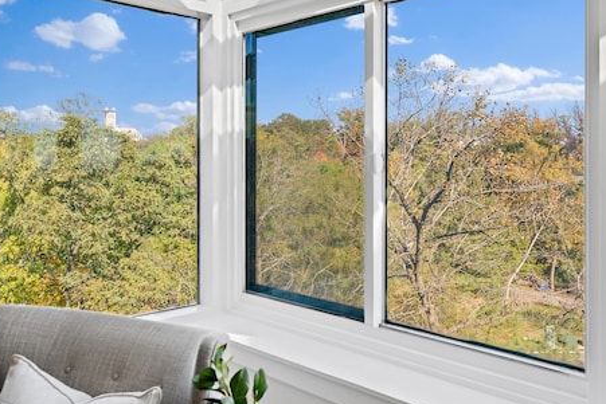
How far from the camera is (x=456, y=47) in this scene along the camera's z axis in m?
1.53

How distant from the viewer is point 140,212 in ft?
6.90

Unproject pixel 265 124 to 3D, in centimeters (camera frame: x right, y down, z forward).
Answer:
(-14, -30, 215)

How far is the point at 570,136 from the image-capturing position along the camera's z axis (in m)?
1.33

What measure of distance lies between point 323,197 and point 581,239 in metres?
0.88

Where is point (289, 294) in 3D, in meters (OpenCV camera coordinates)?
(-0.05, 0.34, 2.10)

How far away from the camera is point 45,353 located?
150cm

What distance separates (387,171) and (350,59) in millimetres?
398

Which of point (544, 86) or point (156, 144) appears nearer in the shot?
point (544, 86)

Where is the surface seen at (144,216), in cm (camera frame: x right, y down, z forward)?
(-58, 5, 211)

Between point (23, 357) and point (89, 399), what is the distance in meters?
0.22

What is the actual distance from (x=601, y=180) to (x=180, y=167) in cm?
151

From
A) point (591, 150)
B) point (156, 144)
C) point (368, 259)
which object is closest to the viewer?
point (591, 150)

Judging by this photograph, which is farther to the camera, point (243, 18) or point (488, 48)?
point (243, 18)

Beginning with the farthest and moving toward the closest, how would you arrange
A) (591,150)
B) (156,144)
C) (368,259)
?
(156,144) → (368,259) → (591,150)

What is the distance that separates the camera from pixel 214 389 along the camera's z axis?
1239mm

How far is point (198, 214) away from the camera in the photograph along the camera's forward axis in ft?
7.47

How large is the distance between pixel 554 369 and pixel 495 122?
63cm

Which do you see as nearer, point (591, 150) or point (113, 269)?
point (591, 150)

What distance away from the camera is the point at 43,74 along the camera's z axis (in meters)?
1.87

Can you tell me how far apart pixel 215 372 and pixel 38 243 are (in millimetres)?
994

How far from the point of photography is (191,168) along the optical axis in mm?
2250

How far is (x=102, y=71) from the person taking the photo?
1994mm
